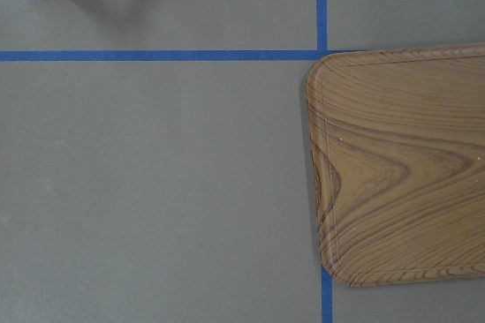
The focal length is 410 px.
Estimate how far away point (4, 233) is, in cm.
38.8
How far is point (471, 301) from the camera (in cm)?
38.3
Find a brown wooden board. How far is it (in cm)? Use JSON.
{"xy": [415, 128], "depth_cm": 38.4}
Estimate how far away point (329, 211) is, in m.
0.38
